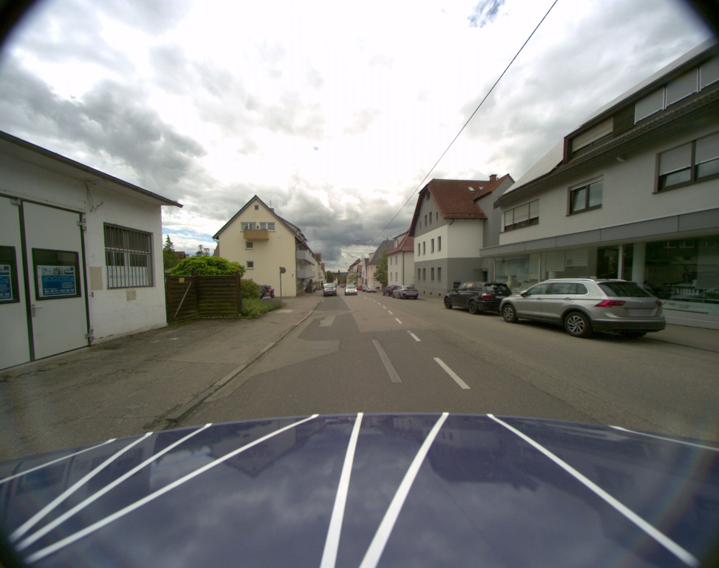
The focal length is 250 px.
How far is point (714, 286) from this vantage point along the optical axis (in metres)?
7.68

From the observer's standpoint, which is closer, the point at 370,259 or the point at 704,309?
the point at 704,309

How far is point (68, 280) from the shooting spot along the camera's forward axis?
5774 mm

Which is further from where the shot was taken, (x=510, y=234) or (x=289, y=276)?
(x=289, y=276)

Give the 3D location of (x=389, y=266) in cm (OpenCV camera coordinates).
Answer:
(565, -400, 5065)

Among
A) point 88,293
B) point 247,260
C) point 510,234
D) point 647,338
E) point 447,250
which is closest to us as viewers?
point 88,293

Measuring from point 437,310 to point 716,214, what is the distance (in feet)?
32.5

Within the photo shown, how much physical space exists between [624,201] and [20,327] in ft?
60.2

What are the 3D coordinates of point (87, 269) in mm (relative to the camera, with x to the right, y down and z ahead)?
(-6796, -426, 6280)

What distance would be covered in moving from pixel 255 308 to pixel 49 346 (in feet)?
22.5

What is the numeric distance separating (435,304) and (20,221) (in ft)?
62.1

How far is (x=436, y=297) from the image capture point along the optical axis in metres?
26.8

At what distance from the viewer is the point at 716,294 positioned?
26.6ft

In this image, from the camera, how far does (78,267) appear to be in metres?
5.94

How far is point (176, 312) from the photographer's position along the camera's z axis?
948cm

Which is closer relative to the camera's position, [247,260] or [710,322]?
[710,322]

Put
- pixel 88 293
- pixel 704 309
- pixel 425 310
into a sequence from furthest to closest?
pixel 425 310 > pixel 704 309 > pixel 88 293

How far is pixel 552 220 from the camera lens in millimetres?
13539

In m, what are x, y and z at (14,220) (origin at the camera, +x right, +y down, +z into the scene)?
(-6.56, -1.25, 4.78)

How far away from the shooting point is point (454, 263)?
2484cm

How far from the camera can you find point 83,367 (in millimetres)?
5356

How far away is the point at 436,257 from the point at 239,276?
2074cm

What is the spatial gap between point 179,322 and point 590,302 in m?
13.4
